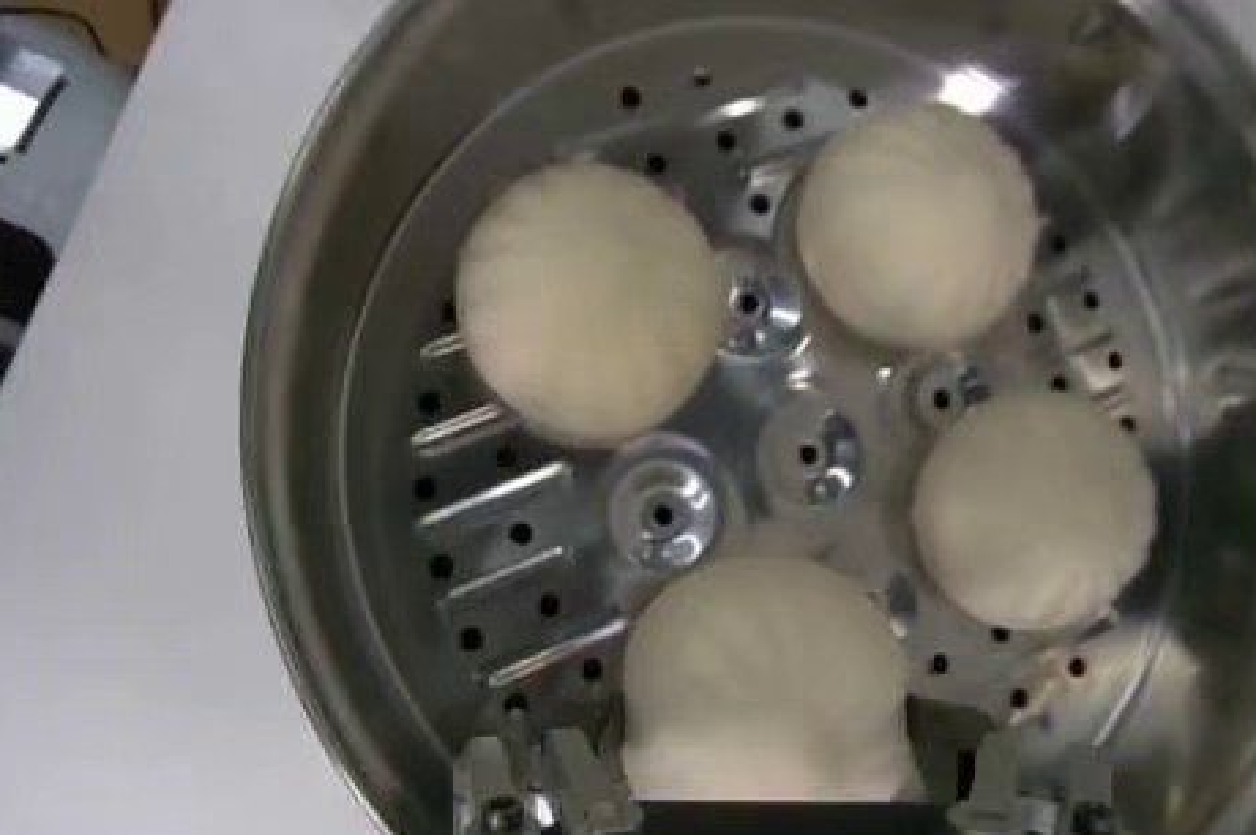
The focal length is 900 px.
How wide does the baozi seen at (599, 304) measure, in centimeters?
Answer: around 7.3 cm
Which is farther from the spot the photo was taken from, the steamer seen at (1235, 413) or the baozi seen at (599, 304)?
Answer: the steamer
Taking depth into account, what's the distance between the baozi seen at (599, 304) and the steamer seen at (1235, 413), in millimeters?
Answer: around 202 mm
